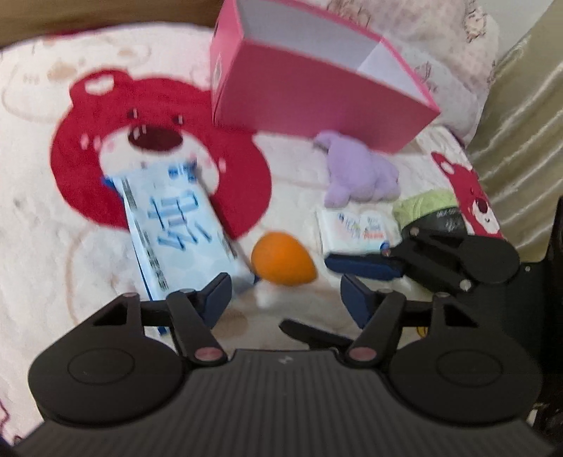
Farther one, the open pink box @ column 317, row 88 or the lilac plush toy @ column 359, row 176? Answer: lilac plush toy
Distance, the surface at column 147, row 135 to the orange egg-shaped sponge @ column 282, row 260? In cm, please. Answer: 17.2
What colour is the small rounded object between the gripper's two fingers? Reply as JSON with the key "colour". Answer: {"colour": "orange"}
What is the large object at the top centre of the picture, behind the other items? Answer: An open pink box
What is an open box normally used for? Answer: It is normally used for holding or storing things.
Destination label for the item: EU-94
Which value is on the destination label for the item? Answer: The destination label reads EU-94.
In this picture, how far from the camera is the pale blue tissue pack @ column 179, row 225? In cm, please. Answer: 17.2
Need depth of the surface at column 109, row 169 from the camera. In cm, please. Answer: 18.7
